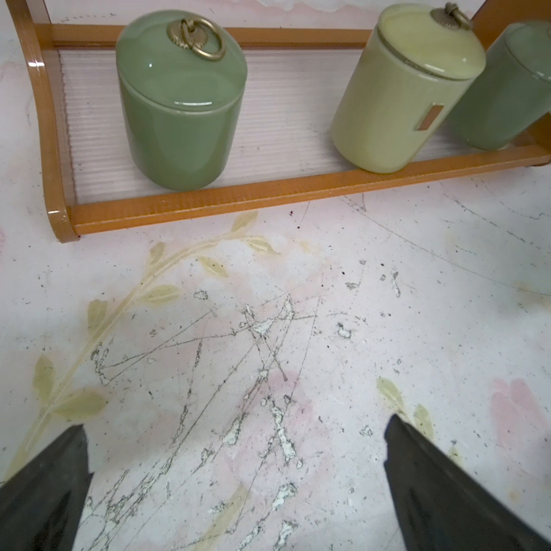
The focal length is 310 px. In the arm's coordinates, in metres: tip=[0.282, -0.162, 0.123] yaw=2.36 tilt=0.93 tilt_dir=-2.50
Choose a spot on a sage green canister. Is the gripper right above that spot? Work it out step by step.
Sage green canister: at (182, 70)
Where the gripper would land: (206, 434)
Error right in the picture ≈ -0.028 m
Error up in the picture ≈ 0.162 m
Picture right, in the arm's axes = (cos(yaw), sin(yaw)) = (cos(2.36), sin(2.36)) = (-0.710, 0.704)
Picture up, in the arm's axes = (-sin(yaw), cos(yaw)) = (-0.704, -0.710)
Move = error right × picture right + error up × picture up = -0.028 × (-0.710, 0.704) + 0.162 × (-0.704, -0.710) = (-0.094, -0.135) m
New position = tip + move = (0.282, -0.162) + (-0.094, -0.135) = (0.188, -0.297) m
Length of the move = √((-0.094)² + (-0.135)²) = 0.165 m
Lined up (within 0.02 m)? 0.165 ≥ 0.02, so no
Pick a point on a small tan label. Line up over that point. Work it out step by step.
Small tan label: at (436, 108)
Where the gripper would land: (206, 434)
Error right in the picture ≈ 0.145 m
Error up in the picture ≈ 0.190 m
Picture right, in the arm's axes = (cos(yaw), sin(yaw)) = (cos(2.36), sin(2.36)) = (-0.710, 0.704)
Picture up, in the arm's axes = (-sin(yaw), cos(yaw)) = (-0.704, -0.710)
Move = error right × picture right + error up × picture up = 0.145 × (-0.710, 0.704) + 0.190 × (-0.704, -0.710) = (-0.237, -0.033) m
New position = tip + move = (0.282, -0.162) + (-0.237, -0.033) = (0.045, -0.195) m
Length of the move = √((-0.237)² + (-0.033)²) = 0.239 m
Lined up to begin with (within 0.02 m)? 0.239 ≥ 0.02, so no
